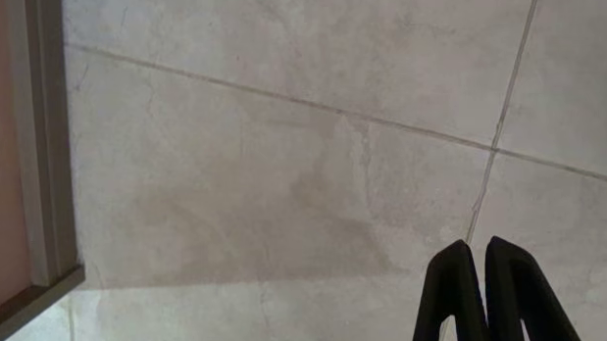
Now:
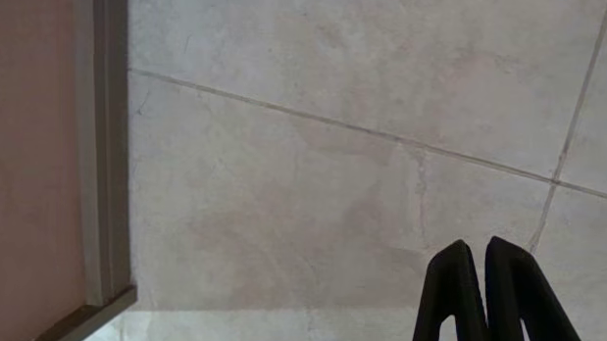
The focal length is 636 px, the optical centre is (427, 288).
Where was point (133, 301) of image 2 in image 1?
[81, 280]
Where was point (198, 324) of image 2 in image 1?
[149, 301]
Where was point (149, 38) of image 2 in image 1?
[85, 12]
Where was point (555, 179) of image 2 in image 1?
[494, 147]
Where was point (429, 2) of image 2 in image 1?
out of view
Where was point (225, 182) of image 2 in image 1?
[169, 158]
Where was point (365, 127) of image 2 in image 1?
[308, 100]
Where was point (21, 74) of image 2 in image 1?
out of view
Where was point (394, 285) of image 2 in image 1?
[343, 255]
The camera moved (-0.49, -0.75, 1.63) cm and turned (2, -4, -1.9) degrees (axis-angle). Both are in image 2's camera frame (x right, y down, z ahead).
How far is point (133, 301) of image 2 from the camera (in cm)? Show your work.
In image 1: (81, 280)
Lens distortion: small
With the camera's turn undone = (81, 280) rotated by (-2, 4, 1.9) degrees = (137, 292)
Parallax in y = 292 - 301 = -9 px, too small to triangulate
Depth by eye ≈ 52.3 cm
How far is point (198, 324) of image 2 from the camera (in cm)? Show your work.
In image 1: (149, 301)
Lens distortion: small
With the camera's turn undone = (149, 301) rotated by (-2, 4, 1.9) degrees = (200, 314)
Parallax in y = 314 - 324 = -10 px
Pixels from centre = 314 - 288 = 26 px
Depth = (focal length · move down - pixels from centre · move ahead) / parallax = (636 · (-0.75) - 26 · 1.63) / (-10) = (-477 - 42.38) / (-10) = -519.38 / (-10) = 51.9 cm
